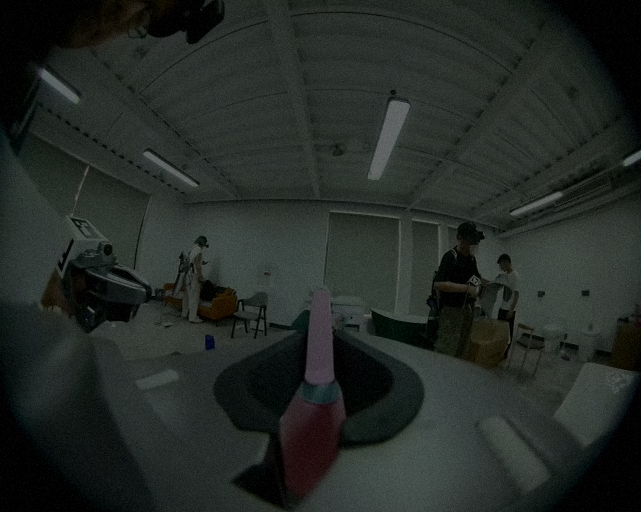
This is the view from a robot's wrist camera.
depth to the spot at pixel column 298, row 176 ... 8.7 ft
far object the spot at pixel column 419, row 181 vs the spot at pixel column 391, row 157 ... the spot at pixel column 419, row 181
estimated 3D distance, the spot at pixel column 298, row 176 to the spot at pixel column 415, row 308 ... 12.0 ft
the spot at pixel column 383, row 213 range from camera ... 10.3 ft
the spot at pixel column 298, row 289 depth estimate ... 10.0 ft
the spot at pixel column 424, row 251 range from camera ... 9.9 ft
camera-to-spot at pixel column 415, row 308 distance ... 9.5 ft
